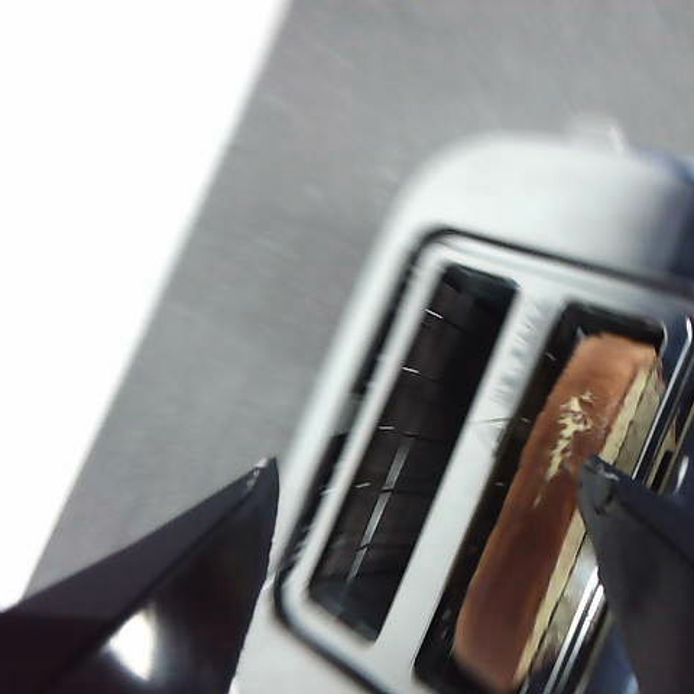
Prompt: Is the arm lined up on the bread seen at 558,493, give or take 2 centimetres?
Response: nope

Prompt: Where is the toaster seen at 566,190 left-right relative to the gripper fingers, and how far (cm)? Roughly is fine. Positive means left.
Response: -5

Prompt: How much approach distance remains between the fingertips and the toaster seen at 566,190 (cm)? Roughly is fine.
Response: 13

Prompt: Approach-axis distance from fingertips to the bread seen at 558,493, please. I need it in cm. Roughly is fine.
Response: 3

